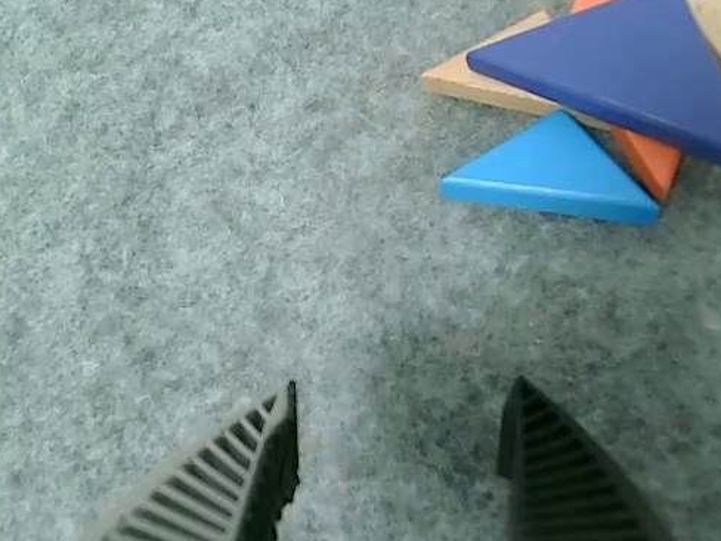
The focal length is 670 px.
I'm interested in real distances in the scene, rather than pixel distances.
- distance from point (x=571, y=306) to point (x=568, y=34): 6 cm
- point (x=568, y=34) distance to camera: 14 cm
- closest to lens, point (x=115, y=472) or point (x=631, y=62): point (x=631, y=62)
